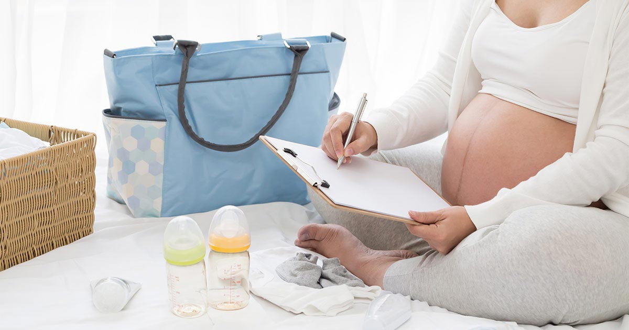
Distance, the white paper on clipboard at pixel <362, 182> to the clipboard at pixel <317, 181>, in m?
0.10
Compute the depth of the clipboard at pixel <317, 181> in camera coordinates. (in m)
1.25
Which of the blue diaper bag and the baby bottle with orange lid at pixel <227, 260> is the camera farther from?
blue diaper bag
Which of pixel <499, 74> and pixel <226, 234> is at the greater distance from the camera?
pixel <499, 74>
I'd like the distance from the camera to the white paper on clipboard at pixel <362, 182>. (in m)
1.33
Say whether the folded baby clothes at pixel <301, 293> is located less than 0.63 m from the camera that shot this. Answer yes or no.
no
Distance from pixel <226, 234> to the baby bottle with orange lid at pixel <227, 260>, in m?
0.05
